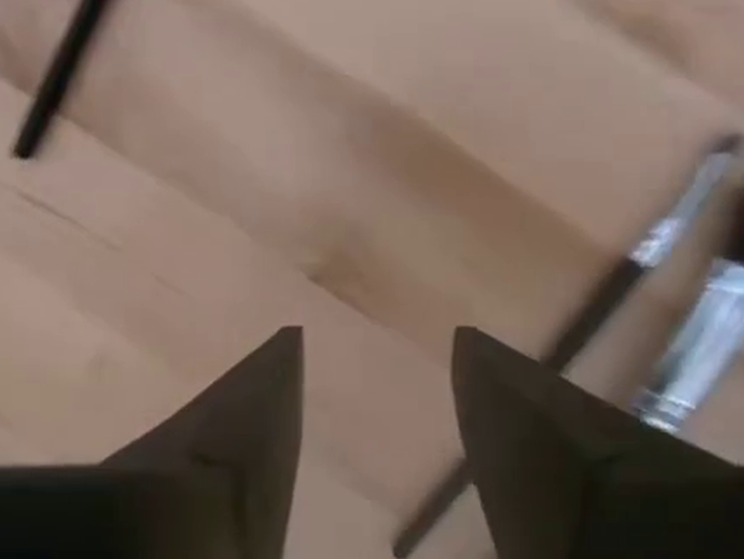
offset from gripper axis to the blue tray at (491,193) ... Not in view
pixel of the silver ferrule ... (696,351)
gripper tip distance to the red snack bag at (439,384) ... Not visible
